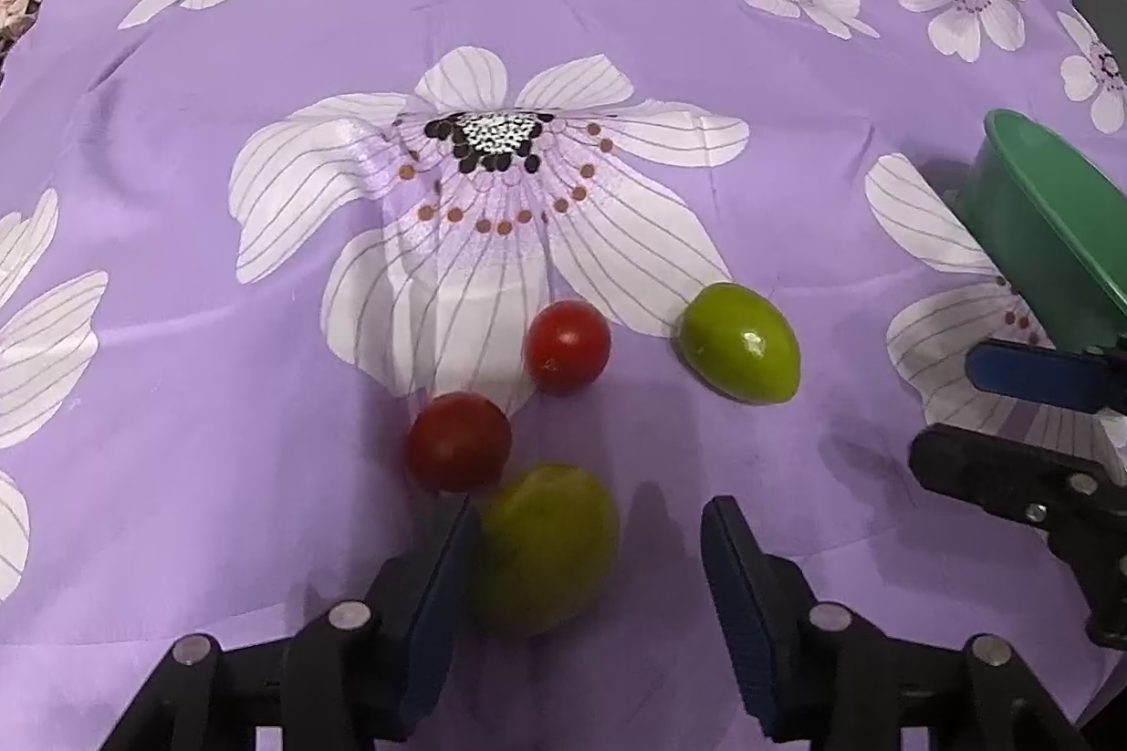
Operator: Suppose the green oval fruit near (x=739, y=356) leans over sideways onto the yellow-green fruit near (x=544, y=556). Which side of the green oval fruit near (x=739, y=356) should be propped, left or right, camera's view?
a. right
b. left
Robot: b
Operator: To keep the green oval fruit near (x=739, y=356) in the shot while discarding one half, left or right, which half goes?
a. right
b. left
Robot: b
Operator: To drag a selection box from the center of the green oval fruit near (x=739, y=356) to the center of the yellow-green fruit near (x=544, y=556) in top-origin pixel coordinates, would the y displacement be negative or positive?
a. negative
b. positive
Robot: b
